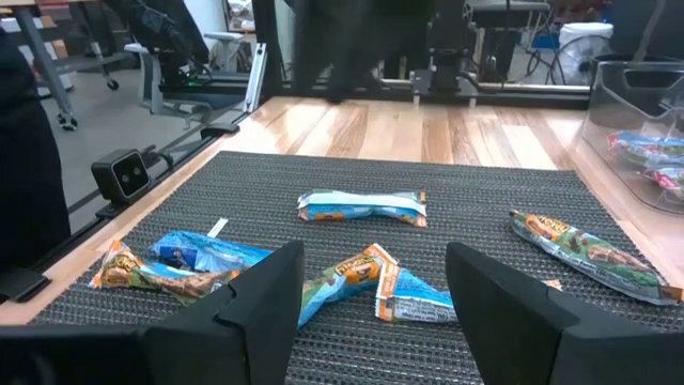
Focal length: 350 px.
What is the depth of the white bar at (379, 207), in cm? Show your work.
Physical span ≈ 13.0 cm
Edge pixels: (297, 205), (425, 209)
Apparent span = sqrt((425 - 297)^2 + (209 - 205)^2) = 128 px
Distance = focal length * physical span / apparent span = 350 * 13.0 / 128 = 35.5 cm
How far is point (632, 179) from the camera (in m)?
0.408
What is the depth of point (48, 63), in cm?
273.2
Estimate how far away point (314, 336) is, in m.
0.238
